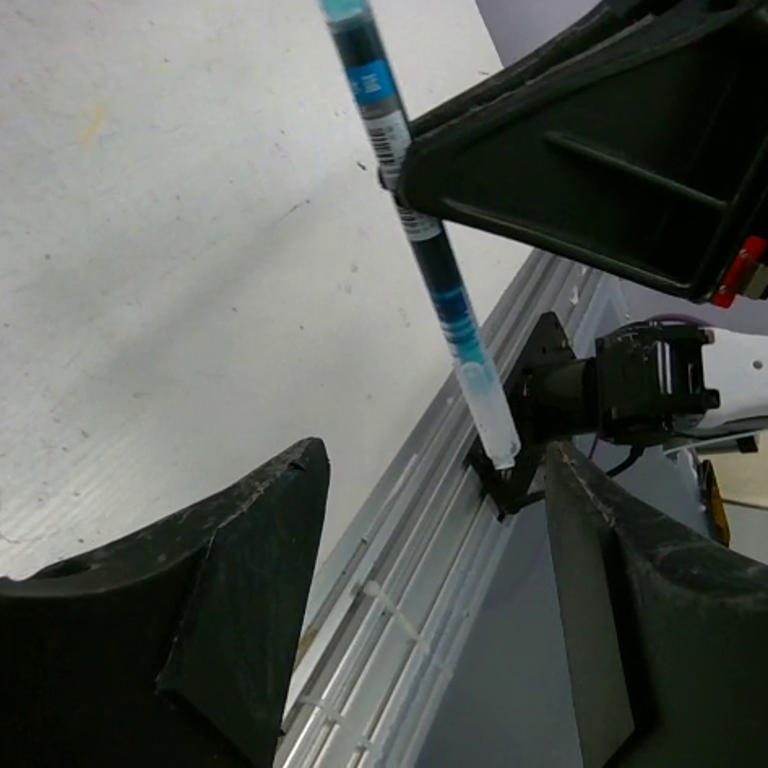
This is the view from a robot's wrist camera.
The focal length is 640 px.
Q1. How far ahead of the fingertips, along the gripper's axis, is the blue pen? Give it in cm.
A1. 4.9 cm

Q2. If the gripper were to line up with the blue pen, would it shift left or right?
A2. Left

